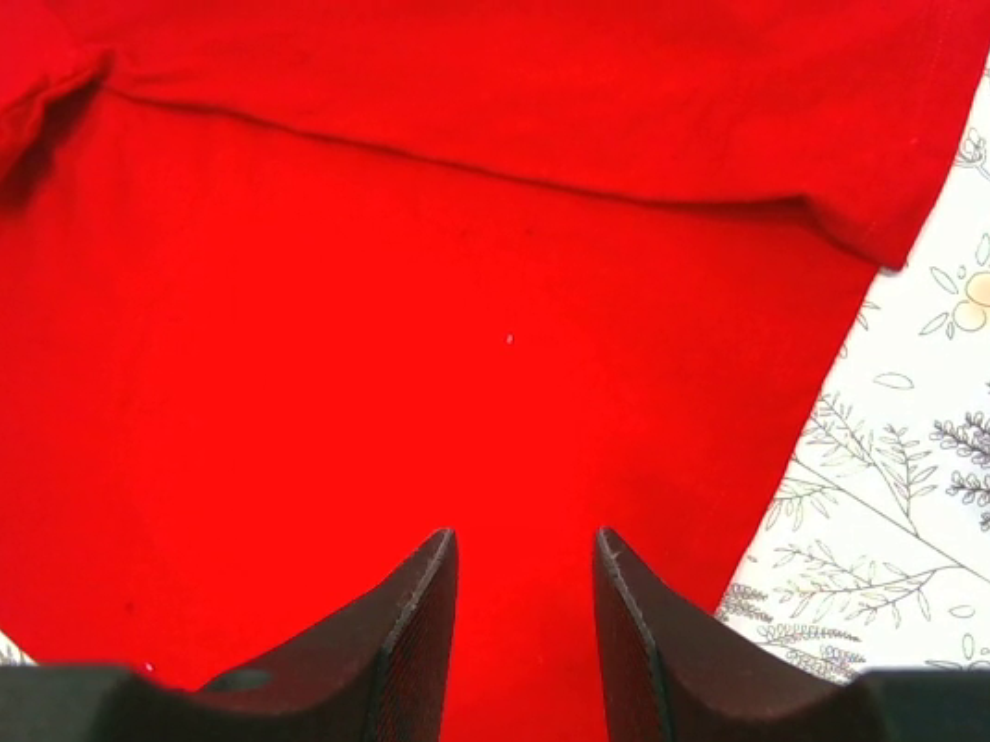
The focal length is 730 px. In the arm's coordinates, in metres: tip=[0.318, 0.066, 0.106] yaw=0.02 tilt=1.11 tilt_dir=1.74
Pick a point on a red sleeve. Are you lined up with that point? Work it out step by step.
Red sleeve: at (831, 106)
Going straight down, the gripper lands at: (614, 571)
Error right in the image: about 0.079 m
Error up in the image: about 0.146 m
Image right, in the arm's axes = (cos(yaw), sin(yaw)) = (cos(0.02), sin(0.02)) = (1.000, 0.020)
Image up, in the arm's axes = (-sin(yaw), cos(yaw)) = (-0.020, 1.000)
Move = error right * image right + error up * image up = 0.079 * (1.000, 0.020) + 0.146 * (-0.020, 1.000) = (0.076, 0.148) m
Target = tip + move = (0.318, 0.066) + (0.076, 0.148) = (0.394, 0.214) m
Distance to move = sqrt(0.076^2 + 0.148^2) = 0.166 m
Lined up (within 0.02 m)? 0.166 >= 0.02, so no
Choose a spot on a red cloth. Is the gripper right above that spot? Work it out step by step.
Red cloth: at (256, 346)
Going straight down, the gripper lands at: (614, 571)
Error right in the image: about -0.145 m
Error up in the image: about 0.093 m
Image right, in the arm's axes = (cos(yaw), sin(yaw)) = (cos(0.02), sin(0.02)) = (1.000, 0.020)
Image up, in the arm's axes = (-sin(yaw), cos(yaw)) = (-0.020, 1.000)
Move = error right * image right + error up * image up = -0.145 * (1.000, 0.020) + 0.093 * (-0.020, 1.000) = (-0.147, 0.090) m
Target = tip + move = (0.318, 0.066) + (-0.147, 0.090) = (0.171, 0.156) m
Distance to move = sqrt((-0.147)^2 + 0.090^2) = 0.172 m
Lined up (within 0.02 m)? 0.172 >= 0.02, so no
